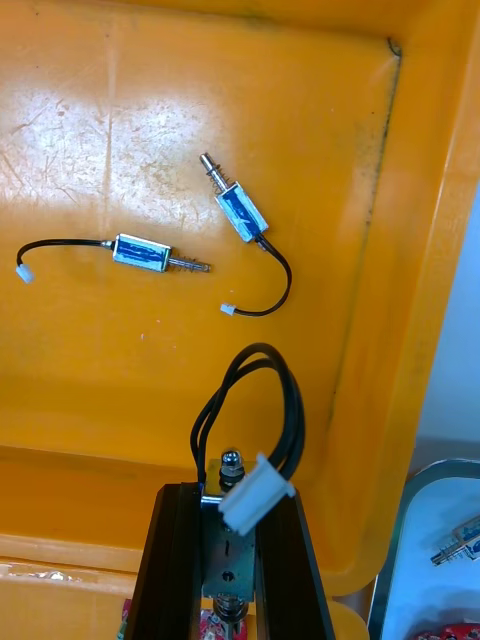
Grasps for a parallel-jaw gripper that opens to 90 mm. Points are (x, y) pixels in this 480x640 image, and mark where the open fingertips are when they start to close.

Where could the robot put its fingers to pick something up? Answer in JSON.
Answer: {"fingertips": [[157, 288], [172, 225]]}

